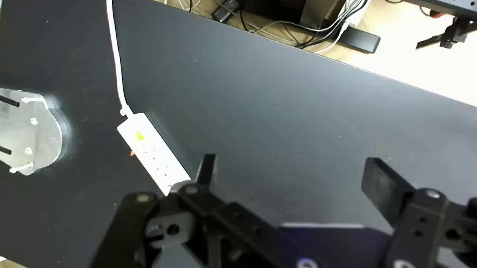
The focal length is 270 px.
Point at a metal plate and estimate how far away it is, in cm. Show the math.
Pixel: (32, 130)
Opposite edges: (32, 93), (32, 172)
Size in the image = 172 - 93 = 79 px
True size ≈ 17.7 cm
Distance = focal length * true size / size in the image = 270 * 17.7 / 79 = 60.5 cm
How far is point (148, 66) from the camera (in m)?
0.552
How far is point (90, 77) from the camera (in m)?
0.574
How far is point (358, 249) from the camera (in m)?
0.086
